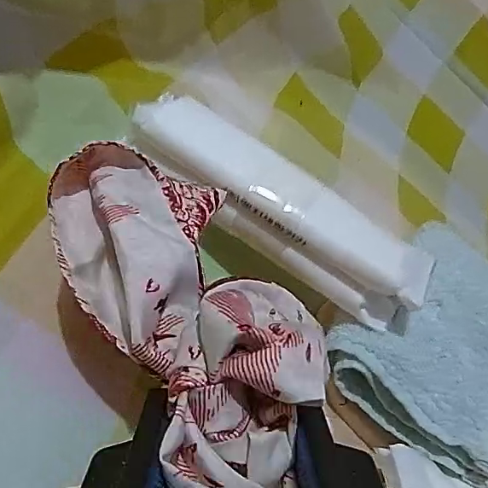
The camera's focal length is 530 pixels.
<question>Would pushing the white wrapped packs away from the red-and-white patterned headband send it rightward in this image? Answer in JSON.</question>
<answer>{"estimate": "yes"}</answer>
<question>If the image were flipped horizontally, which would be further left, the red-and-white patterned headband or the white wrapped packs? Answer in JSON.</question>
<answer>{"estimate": "the white wrapped packs"}</answer>
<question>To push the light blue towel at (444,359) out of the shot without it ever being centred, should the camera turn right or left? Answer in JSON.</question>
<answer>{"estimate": "left"}</answer>
